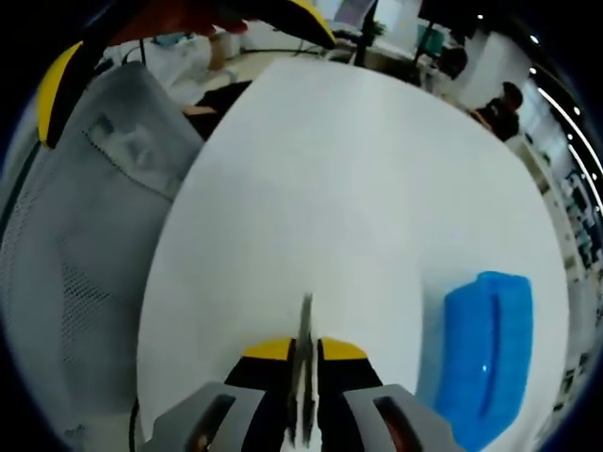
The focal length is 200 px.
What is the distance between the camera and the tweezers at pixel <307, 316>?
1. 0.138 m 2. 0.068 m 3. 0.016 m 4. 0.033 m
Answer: 1.
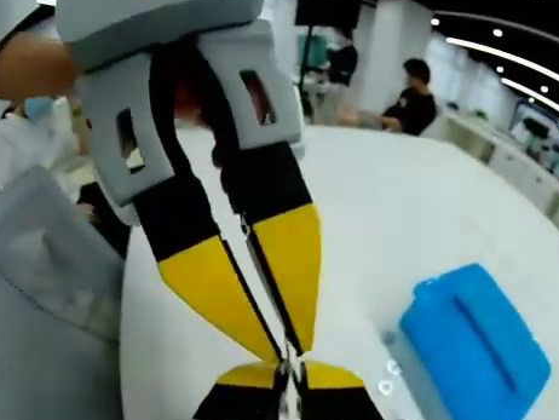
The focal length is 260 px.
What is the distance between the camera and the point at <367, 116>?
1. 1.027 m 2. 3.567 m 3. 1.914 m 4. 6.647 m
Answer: 3.
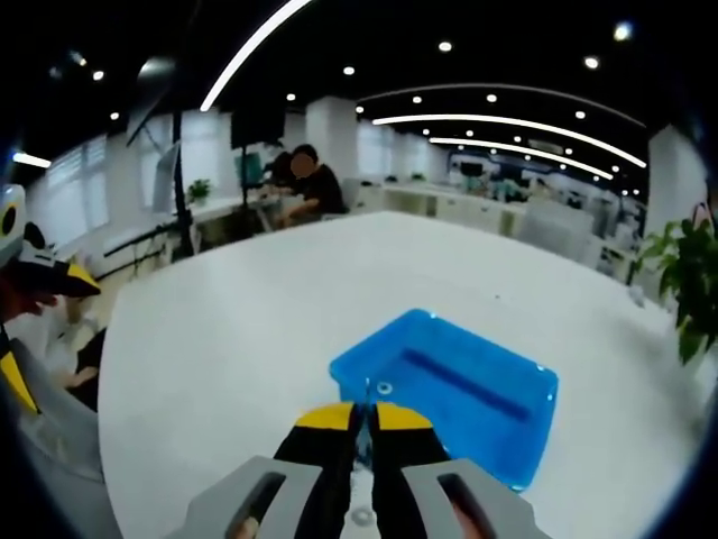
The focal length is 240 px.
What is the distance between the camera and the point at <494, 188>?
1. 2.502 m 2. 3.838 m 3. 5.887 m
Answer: 2.
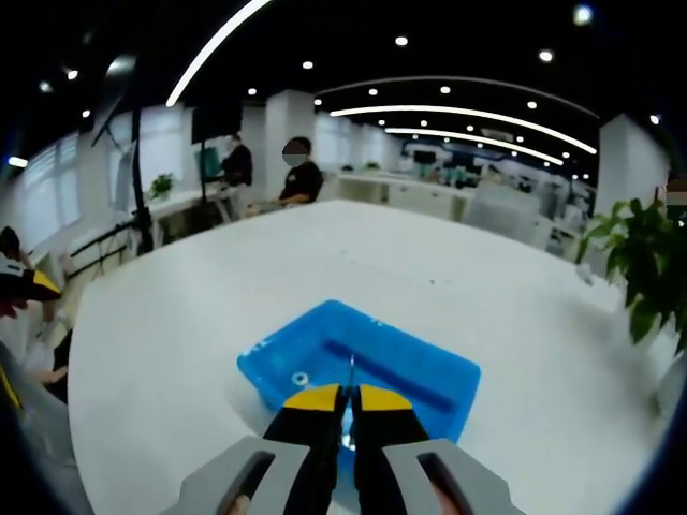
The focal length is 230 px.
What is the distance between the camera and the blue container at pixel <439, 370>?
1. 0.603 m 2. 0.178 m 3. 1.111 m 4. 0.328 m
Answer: 2.
